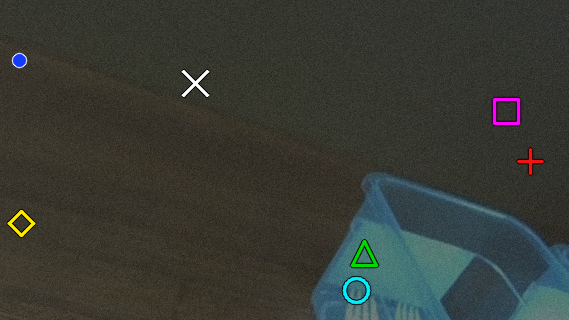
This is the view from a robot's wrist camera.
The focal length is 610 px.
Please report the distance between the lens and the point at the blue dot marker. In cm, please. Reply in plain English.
It's about 53.6 cm away.
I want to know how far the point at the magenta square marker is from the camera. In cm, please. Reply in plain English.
The depth is 68.8 cm.
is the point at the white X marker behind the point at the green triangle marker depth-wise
Yes.
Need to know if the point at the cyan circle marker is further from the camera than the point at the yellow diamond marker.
Yes.
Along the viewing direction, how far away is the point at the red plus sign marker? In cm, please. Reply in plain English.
The depth is 72.9 cm.
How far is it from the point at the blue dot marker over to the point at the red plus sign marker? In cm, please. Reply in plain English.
That's roughly 55.0 cm.
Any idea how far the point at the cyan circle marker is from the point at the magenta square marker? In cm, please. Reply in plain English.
I get 35.2 cm.
